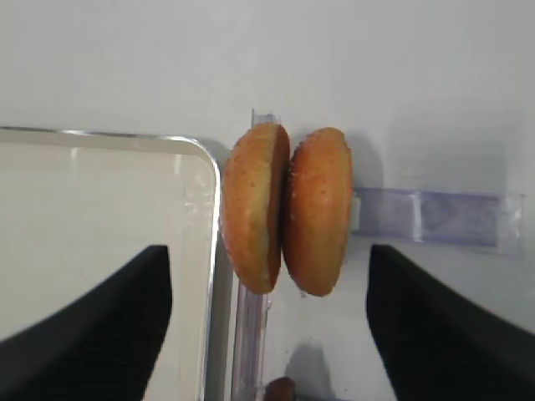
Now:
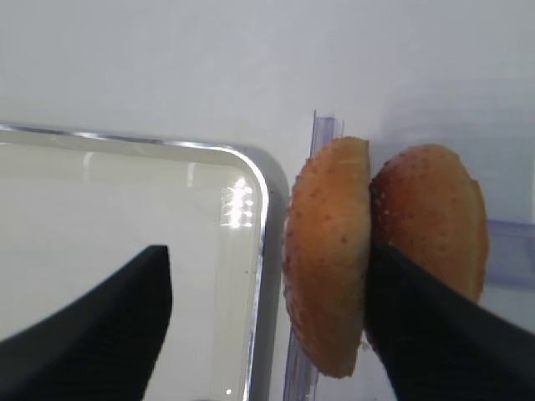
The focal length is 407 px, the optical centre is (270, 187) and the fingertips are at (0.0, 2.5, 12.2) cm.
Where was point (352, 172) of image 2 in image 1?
[263, 143]
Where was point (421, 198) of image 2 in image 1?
[312, 161]
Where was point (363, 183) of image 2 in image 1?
[270, 150]
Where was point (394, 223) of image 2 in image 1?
[297, 181]
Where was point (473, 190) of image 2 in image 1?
[346, 154]
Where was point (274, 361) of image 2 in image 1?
[230, 312]
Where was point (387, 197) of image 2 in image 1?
[294, 164]
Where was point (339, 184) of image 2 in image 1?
[253, 150]
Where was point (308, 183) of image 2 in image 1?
[235, 152]
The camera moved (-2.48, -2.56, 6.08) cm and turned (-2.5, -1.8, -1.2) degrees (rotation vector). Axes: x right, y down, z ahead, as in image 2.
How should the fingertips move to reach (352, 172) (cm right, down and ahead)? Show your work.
Same point in image 1: (263, 143)
Lens distortion: small
With the camera's turn undone = (263, 143) rotated by (2.5, 1.8, 1.2) degrees = (277, 125)
Parallax in x = 277 − 352 = -75 px
Pixels from centre = 277 − 270 = 7 px
Depth = (focal length × move right − pixels from centre × move ahead) / parallax = (407 × (-2.48) − 7 × 6.08) / (-75) = (-1009.36 − 42.56) / (-75) = -1051.92 / (-75) = 14.0 cm
Right of the camera = (x − centre x) × depth / focal length = (352 − 270) × 14.0 / 407 = 2.8 cm
Down from the camera = (y − centre y) × depth / focal length = (172 − 187) × 14.0 / 407 = -0.5 cm
Offset = (right, down, depth) − fingertips = (2.8, -0.5, 14.0) − (0.0, 2.5, 12.2) = (2.8, -3.0, 1.8) cm
Between the fingers? no
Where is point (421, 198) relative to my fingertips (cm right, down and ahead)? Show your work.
Same point in image 1: (312, 161)
Lens distortion: small
With the camera's turn undone = (312, 161) rotated by (2.5, 1.8, 1.2) degrees = (326, 144)
Parallax in x = 326 − 421 = -95 px
Pixels from centre = 326 − 270 = 56 px
Depth = (focal length × move right − pixels from centre × move ahead) / parallax = (407 × (-2.48) − 56 × 6.08) / (-95) = (-1009.36 − 340.48) / (-95) = -1349.84 / (-95) = 14.2 cm
Right of the camera = (x − centre x) × depth / focal length = (421 − 270) × 14.2 / 407 = 5.3 cm
Down from the camera = (y − centre y) × depth / focal length = (198 − 187) × 14.2 / 407 = 0.4 cm
Offset = (right, down, depth) − fingertips = (5.3, 0.4, 14.2) − (0.0, 2.5, 12.2) = (5.3, -2.1, 2.0) cm
Between the fingers? no
